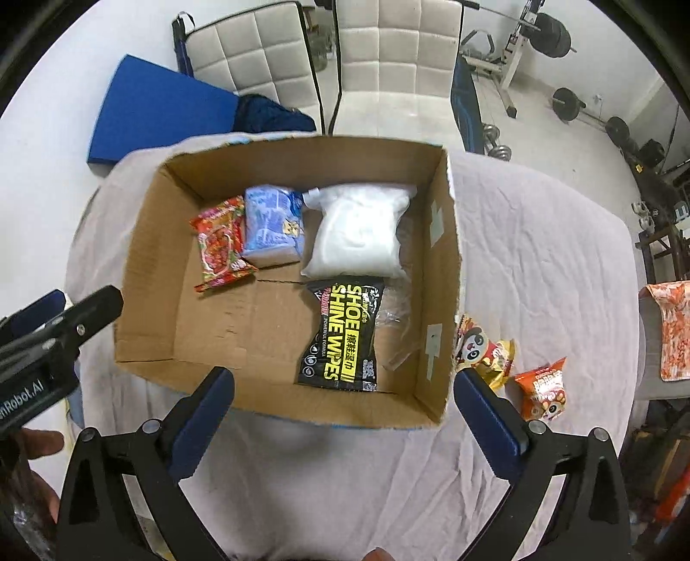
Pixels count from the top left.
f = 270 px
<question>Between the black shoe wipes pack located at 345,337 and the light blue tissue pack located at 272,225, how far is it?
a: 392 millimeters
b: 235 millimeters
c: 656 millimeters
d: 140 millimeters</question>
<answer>d</answer>
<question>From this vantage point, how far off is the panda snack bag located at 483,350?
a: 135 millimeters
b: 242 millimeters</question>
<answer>b</answer>
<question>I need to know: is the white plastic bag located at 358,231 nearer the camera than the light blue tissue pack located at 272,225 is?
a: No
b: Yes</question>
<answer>b</answer>
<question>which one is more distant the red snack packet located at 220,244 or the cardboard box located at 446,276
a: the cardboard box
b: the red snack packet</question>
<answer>b</answer>
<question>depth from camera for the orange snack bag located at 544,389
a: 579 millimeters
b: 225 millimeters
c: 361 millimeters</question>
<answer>b</answer>
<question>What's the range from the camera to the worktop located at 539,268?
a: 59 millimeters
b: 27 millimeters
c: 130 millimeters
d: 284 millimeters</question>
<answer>d</answer>
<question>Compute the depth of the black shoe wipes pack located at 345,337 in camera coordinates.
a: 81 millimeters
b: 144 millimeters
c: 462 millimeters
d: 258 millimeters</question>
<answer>d</answer>
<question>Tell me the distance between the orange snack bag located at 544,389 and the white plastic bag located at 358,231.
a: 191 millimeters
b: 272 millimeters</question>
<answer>b</answer>
